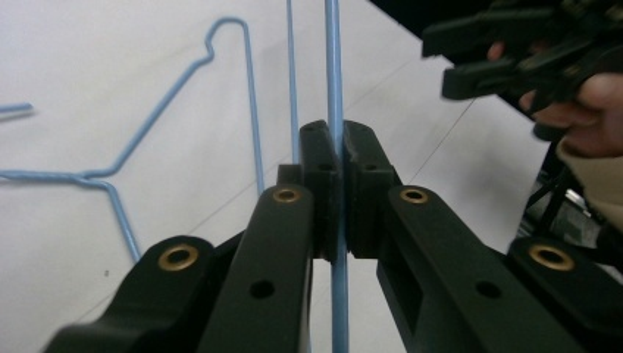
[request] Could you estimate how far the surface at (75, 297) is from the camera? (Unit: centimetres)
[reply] Close to 17.2 centimetres.
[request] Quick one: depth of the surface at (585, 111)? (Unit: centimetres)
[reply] The surface at (585, 111) sits about 23.0 centimetres away.
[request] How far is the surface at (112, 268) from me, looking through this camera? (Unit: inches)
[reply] I'd say 7.3 inches.
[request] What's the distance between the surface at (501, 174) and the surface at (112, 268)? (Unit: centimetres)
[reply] Approximately 35.9 centimetres.
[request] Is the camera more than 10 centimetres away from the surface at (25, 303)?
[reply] yep
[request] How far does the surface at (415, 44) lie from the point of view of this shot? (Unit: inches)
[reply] 16.6 inches from the camera.
